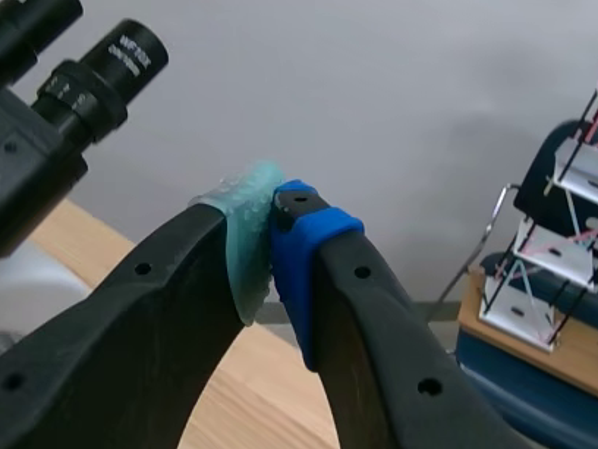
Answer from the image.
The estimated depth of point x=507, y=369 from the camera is 109.2 cm.
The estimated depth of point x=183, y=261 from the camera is 9.2 cm.
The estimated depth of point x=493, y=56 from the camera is 119.6 cm.
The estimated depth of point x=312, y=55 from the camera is 113.6 cm.
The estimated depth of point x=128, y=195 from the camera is 129.0 cm.
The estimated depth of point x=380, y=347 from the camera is 7.3 cm.
